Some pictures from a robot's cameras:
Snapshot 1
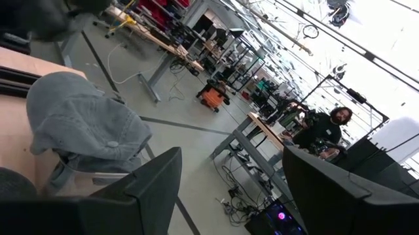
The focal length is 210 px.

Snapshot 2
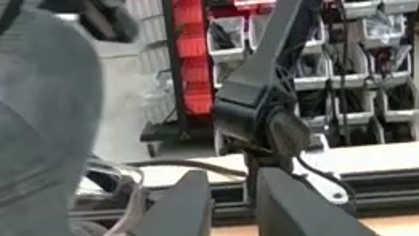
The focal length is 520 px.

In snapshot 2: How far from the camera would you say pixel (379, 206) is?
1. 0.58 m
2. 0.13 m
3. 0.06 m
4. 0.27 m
1.
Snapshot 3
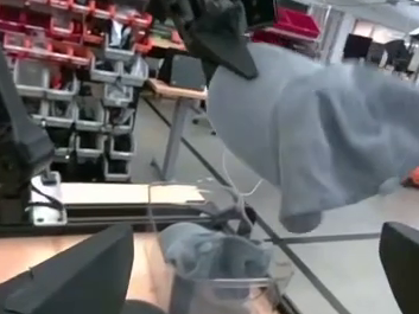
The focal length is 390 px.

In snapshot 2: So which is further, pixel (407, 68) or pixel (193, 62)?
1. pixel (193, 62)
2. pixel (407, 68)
1.
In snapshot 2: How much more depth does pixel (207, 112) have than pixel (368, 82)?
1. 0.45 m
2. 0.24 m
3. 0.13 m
1.
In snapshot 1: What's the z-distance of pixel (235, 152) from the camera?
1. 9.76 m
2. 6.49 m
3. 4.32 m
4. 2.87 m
4.
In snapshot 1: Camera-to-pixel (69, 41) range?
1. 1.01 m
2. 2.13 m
2.
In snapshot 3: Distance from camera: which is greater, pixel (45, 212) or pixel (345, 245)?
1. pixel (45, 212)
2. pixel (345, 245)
2.
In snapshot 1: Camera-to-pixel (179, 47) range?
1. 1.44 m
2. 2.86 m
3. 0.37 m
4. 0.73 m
2.
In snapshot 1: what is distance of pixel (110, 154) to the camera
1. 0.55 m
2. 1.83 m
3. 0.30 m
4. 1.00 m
3.
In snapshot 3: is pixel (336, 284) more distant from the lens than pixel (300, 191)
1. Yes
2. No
1.
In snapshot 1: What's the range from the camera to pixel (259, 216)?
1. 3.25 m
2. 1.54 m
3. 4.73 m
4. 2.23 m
4.
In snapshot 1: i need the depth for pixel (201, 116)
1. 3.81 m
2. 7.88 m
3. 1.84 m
1.
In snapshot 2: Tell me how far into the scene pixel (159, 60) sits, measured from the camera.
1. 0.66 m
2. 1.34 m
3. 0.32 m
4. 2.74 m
4.
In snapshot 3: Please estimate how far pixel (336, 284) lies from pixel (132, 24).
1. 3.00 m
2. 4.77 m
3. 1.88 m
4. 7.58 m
3.
